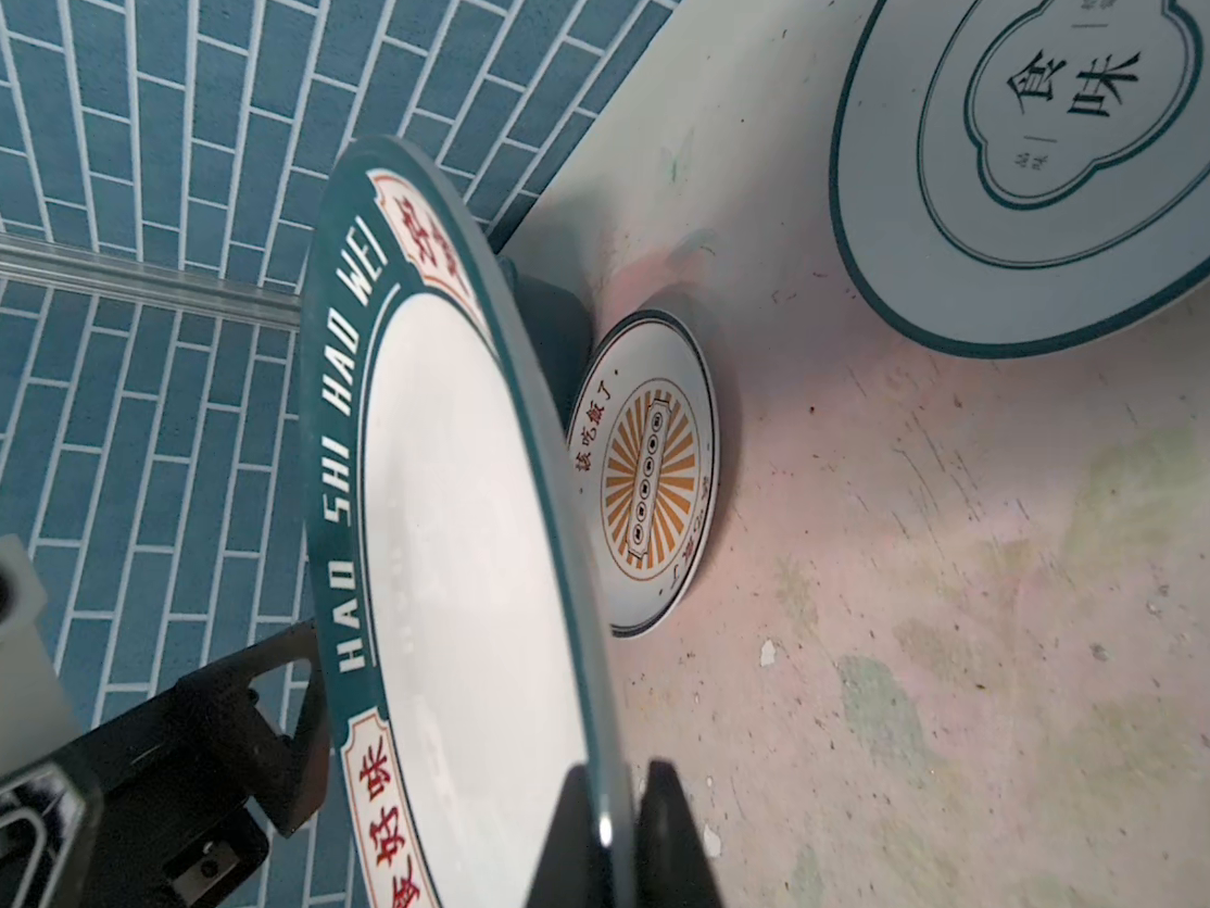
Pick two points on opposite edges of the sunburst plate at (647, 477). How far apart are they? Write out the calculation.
Actual size ≈ 17.5 cm
Edge pixels: (629, 315), (664, 616)
Size in pixels = √((664 − 629)² + (616 − 315)²) = 303 px
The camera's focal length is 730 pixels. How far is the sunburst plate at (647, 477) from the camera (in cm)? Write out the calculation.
Depth = focal length × actual size ÷ size in pixels = 730 × 17.5 ÷ 303 = 42.2 cm
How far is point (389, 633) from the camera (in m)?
0.196
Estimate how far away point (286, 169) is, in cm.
70.1
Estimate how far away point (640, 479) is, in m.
0.452
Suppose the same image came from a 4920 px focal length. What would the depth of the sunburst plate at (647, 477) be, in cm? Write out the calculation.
Depth = focal length × actual size ÷ size in pixels = 4920 × 17.5 ÷ 303 = 284.2 cm
